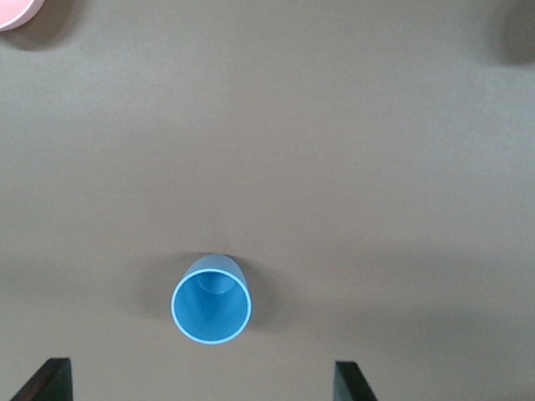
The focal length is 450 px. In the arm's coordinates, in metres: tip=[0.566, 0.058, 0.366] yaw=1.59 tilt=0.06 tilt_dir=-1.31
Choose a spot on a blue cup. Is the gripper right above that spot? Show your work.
Blue cup: at (212, 300)
Spot straight below the gripper: (242, 219)
Offset right in the image ≈ -0.036 m
Offset up in the image ≈ -0.093 m
Image right, in the arm's axes = (cos(yaw), sin(yaw)) = (cos(1.59), sin(1.59)) = (-0.019, 1.000)
Image up, in the arm's axes = (-sin(yaw), cos(yaw)) = (-1.000, -0.019)
Move = offset right · image right + offset up · image up = -0.036 · (-0.019, 1.000) + (-0.093) · (-1.000, -0.019) = (0.094, -0.034) m
Target = tip + move = (0.566, 0.058) + (0.094, -0.034) = (0.660, 0.024) m
Distance to move = √(0.094² + (-0.034)²) = 0.100 m
Lined up (within 0.02 m)? 0.100 ≥ 0.02, so no
